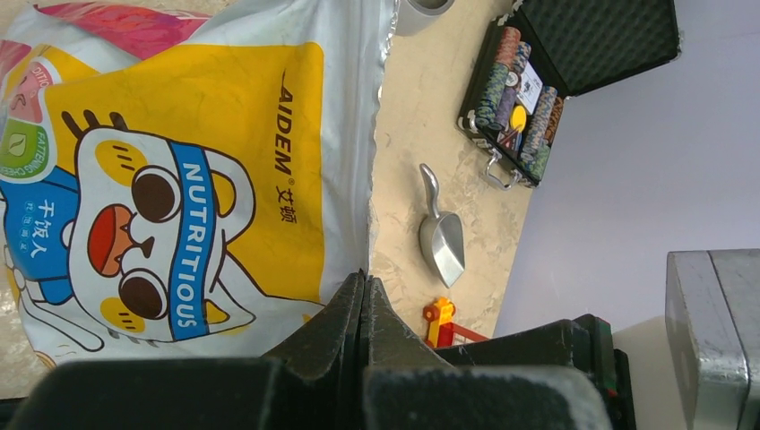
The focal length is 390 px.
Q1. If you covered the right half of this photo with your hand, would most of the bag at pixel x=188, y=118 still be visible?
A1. Yes

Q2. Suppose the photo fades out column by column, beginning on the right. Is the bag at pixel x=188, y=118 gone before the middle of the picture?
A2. No

